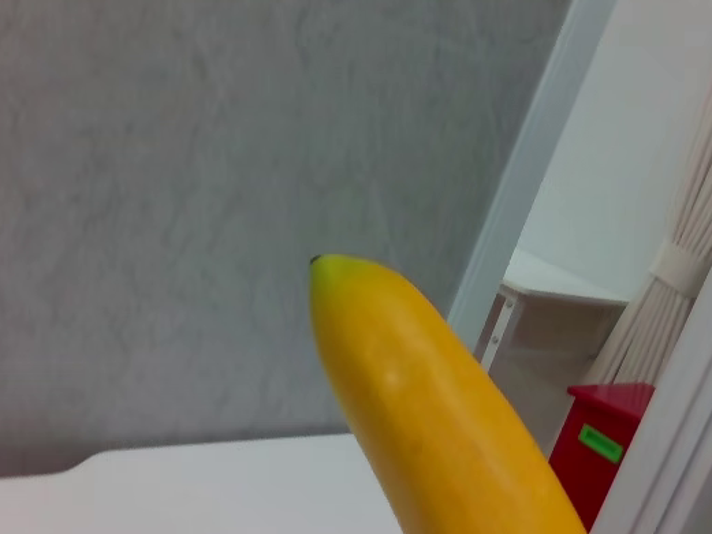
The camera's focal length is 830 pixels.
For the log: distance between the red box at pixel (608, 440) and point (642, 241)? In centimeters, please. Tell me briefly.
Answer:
A string stretched from the red box at pixel (608, 440) to point (642, 241) would measure 56.0 cm.
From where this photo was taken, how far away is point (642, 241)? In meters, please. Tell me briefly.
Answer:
Relative to the camera, point (642, 241) sits at a depth of 1.926 m.
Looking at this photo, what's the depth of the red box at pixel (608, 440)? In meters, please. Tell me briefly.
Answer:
From the lens, the red box at pixel (608, 440) is about 1.557 m away.
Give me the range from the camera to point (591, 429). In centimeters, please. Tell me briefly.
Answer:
Measured from the camera, point (591, 429) is 158.3 cm away.
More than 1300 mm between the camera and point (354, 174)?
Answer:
no
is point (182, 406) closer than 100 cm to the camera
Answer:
yes
